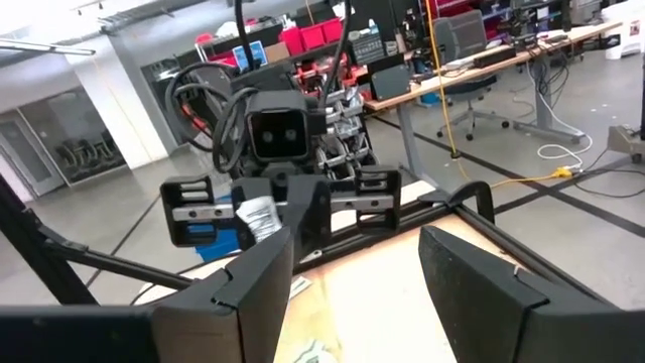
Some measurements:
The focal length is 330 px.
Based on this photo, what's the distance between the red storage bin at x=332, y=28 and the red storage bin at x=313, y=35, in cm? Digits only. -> 12.4
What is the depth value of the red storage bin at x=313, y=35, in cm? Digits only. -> 205.6
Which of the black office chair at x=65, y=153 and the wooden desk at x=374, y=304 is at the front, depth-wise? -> wooden desk
